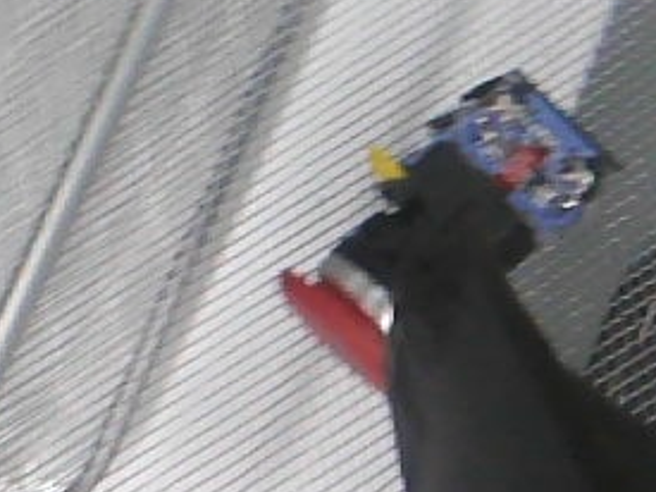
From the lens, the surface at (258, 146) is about 14.9 inches away.
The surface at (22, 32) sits 14.3 inches from the camera.
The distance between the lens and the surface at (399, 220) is 11.0 inches.
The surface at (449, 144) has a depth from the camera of 11.1 inches.
